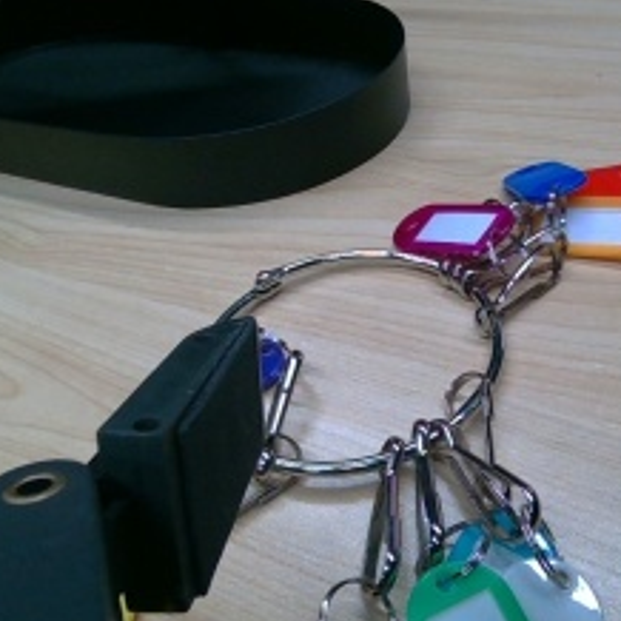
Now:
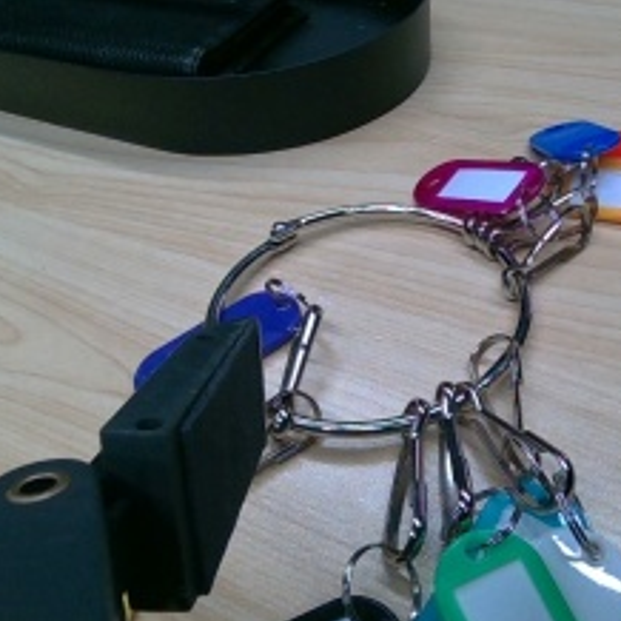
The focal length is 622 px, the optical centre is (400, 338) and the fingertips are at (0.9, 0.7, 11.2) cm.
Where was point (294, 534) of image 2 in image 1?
[277, 572]
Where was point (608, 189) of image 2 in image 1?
[577, 226]
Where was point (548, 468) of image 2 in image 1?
[516, 501]
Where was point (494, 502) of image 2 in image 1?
[467, 535]
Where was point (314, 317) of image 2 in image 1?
[295, 362]
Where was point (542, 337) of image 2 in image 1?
[515, 372]
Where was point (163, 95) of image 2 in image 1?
[157, 152]
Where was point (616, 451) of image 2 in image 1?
[586, 481]
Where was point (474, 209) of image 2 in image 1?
[448, 251]
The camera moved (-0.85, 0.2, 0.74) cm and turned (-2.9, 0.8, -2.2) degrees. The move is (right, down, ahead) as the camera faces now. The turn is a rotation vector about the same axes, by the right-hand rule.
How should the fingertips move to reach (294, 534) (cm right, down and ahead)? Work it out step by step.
Match in image 1: (277, 572)
Lens distortion: small
Corrected for the turn = (277, 572) rotated by (2.9, -0.8, 2.2) degrees = (262, 532)
Shift in x = 262 − 294 = -32 px
Pixels from centre = 262 − 400 = -138 px
Depth = (focal length × move right − pixels from centre × move ahead) ÷ shift = (622 × (-0.85) − (-138) × 0.74) ÷ (-32) = (-528.7 − (-102.12)) ÷ (-32) = -426.58 ÷ (-32) = 13.3 cm
Right of the camera = (x − centre x) × depth ÷ focal length = (294 − 400) × 13.3 ÷ 622 = -2.3 cm
Down from the camera = (y − centre y) × depth ÷ focal length = (534 − 338) × 13.3 ÷ 622 = 4.2 cm
From the fingertips = (right, down, depth) − fingertips = (-2.3, 4.2, 13.3) − (0.9, 0.7, 11.2) = (-3.2, 3.5, 2.1) cm
Would closing now pinch that exact spot? no
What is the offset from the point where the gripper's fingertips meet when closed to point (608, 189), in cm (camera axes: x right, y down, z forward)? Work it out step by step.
Match in image 1: (577, 226)
Lens distortion: small
Corrected for the turn = (577, 226) rotated by (2.9, -0.8, 2.2) degrees = (574, 200)
Shift in x = 574 − 608 = -34 px
Pixels from centre = 574 − 400 = 174 px
Depth = (focal length × move right − pixels from centre × move ahead) ÷ shift = (622 × (-0.85) − 174 × 0.74) ÷ (-34) = (-528.7 − 128.76) ÷ (-34) = -657.46 ÷ (-34) = 19.3 cm
Right of the camera = (x − centre x) × depth ÷ focal length = (608 − 400) × 19.3 ÷ 622 = 6.5 cm
Down from the camera = (y − centre y) × depth ÷ focal length = (189 − 338) × 19.3 ÷ 622 = -4.6 cm
From the fingertips = (right, down, depth) − fingertips = (6.5, -4.6, 19.3) − (0.9, 0.7, 11.2) = (5.6, -5.3, 8.1) cm
Would closing now pinch that exact spot? no
